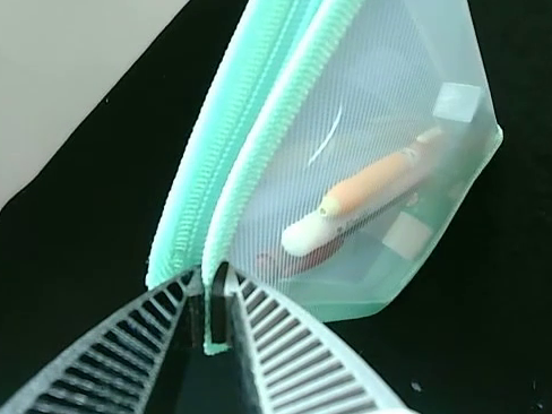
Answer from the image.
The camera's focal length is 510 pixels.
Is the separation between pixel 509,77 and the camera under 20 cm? no
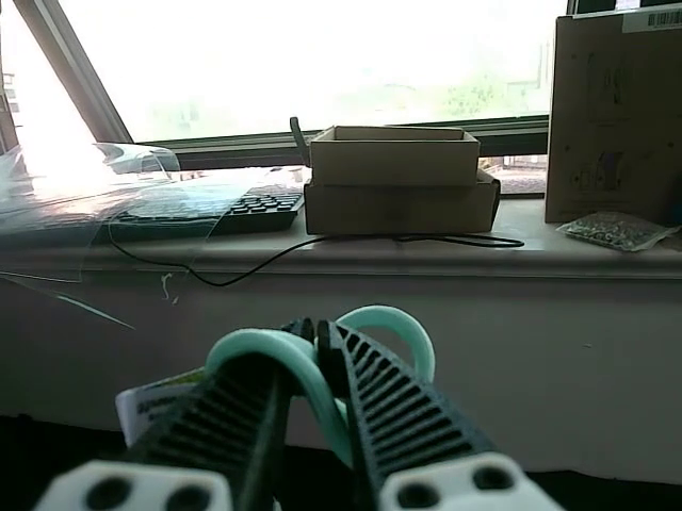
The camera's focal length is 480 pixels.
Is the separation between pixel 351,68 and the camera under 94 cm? yes
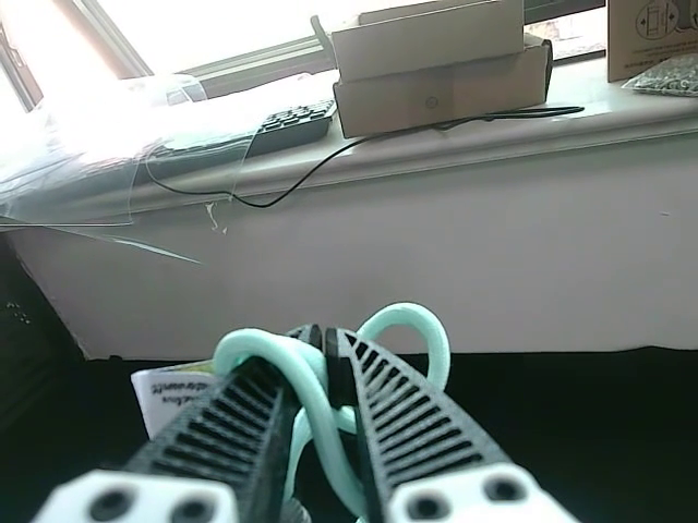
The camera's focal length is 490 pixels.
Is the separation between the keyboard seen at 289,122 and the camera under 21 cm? no
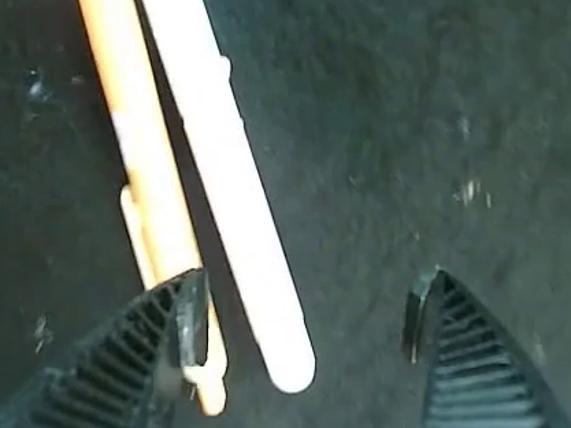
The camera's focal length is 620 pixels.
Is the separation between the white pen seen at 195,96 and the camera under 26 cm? yes
